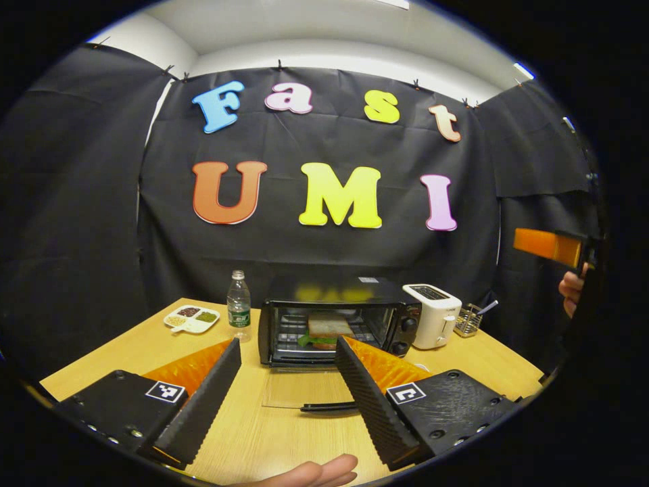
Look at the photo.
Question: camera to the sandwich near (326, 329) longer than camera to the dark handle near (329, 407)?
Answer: Yes.

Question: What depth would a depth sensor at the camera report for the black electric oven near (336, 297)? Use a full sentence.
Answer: Looking through the camera, the black electric oven near (336, 297) is about 42.2 centimeters away.

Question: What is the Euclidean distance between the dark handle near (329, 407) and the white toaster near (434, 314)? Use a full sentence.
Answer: Measured in 3D, the distance from the dark handle near (329, 407) to the white toaster near (434, 314) is 34.3 centimeters.

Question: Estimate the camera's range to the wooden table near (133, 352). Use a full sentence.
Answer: Measured from the camera, the wooden table near (133, 352) is 29.0 centimeters away.

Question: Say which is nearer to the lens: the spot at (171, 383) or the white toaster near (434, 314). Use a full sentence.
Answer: Between the white toaster near (434, 314) and the spot at (171, 383), the nearer to the camera turns out to be the spot at (171, 383).

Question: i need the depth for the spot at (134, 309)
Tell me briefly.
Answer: The spot at (134, 309) sits 61.0 centimeters from the camera.

